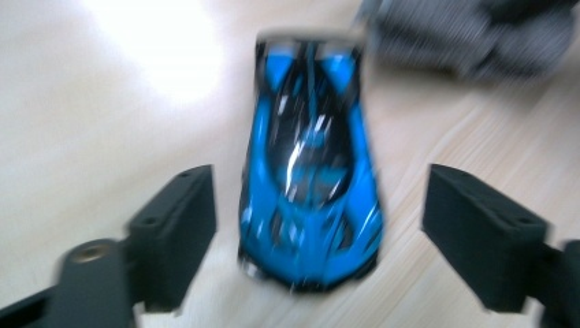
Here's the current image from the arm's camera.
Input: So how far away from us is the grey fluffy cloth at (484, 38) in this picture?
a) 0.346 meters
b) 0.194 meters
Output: b) 0.194 meters
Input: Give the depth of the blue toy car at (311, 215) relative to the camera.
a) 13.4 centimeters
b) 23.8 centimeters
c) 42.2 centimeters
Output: a) 13.4 centimeters
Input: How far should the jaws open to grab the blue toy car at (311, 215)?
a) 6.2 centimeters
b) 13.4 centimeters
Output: a) 6.2 centimeters
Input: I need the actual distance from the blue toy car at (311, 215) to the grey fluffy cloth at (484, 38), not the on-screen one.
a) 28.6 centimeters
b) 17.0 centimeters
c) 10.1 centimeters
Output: b) 17.0 centimeters
